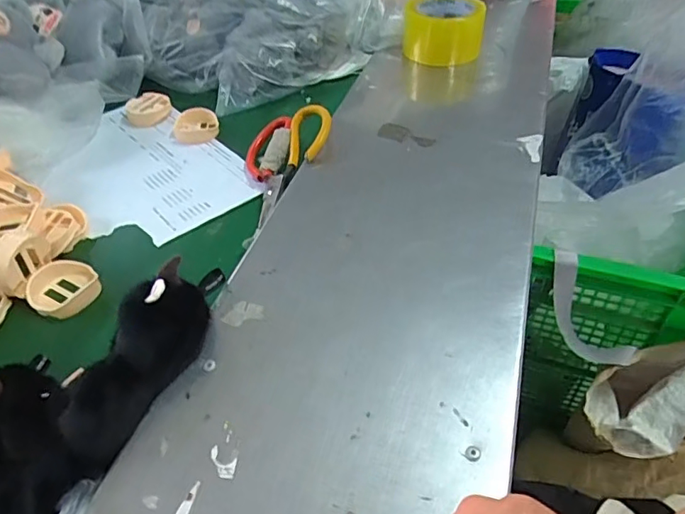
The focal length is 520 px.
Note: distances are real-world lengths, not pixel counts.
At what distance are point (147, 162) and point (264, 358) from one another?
34.3 centimetres

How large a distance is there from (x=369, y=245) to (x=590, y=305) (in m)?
0.435

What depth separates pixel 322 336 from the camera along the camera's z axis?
39.0 centimetres

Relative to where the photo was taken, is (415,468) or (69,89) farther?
(69,89)

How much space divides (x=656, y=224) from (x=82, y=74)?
755mm

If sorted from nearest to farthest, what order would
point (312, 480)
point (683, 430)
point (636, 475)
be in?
point (312, 480) < point (683, 430) < point (636, 475)

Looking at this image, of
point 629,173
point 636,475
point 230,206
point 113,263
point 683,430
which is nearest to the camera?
point 113,263

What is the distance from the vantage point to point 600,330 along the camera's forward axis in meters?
0.767

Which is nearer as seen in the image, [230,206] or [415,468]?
[415,468]

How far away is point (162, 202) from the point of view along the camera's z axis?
56.2 cm

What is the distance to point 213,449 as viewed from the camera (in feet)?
1.100

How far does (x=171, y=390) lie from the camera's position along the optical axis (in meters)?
0.367

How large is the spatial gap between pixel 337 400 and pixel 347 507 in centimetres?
6.9

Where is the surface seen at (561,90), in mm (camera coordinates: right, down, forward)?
(467, -354, 1113)

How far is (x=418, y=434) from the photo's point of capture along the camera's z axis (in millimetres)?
338

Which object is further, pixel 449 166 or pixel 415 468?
pixel 449 166

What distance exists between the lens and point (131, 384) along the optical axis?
13.77 inches

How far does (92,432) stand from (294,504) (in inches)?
5.32

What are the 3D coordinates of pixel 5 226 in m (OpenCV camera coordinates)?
(-0.327, -0.029, 0.508)

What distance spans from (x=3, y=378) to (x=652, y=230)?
0.677m

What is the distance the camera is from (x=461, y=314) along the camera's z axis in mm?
407

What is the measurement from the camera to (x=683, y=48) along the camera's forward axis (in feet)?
2.622

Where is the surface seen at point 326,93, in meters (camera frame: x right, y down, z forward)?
(-0.022, -0.225, 0.722)
